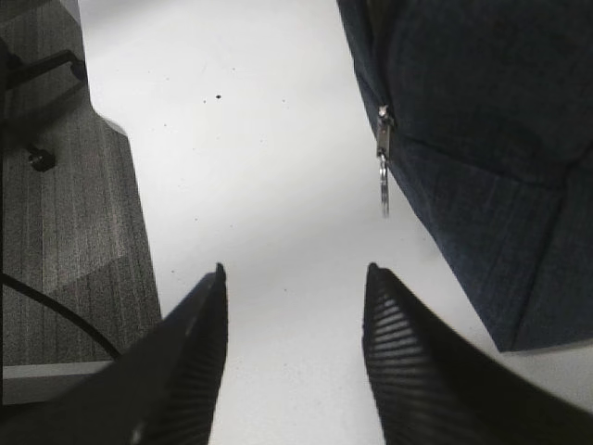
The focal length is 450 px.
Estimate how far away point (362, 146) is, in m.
0.27
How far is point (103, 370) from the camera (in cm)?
7.5
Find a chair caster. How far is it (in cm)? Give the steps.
Pixel: (42, 159)
Edge pixels: (29, 156), (53, 164)
Size in the image = sqrt((53 - 29)^2 + (164 - 156)^2) = 25 px
Real size ≈ 8.5 cm
Depth = focal length * real size / size in the image = 450 * 8.5 / 25 = 153.0 cm
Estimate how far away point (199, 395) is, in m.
0.09
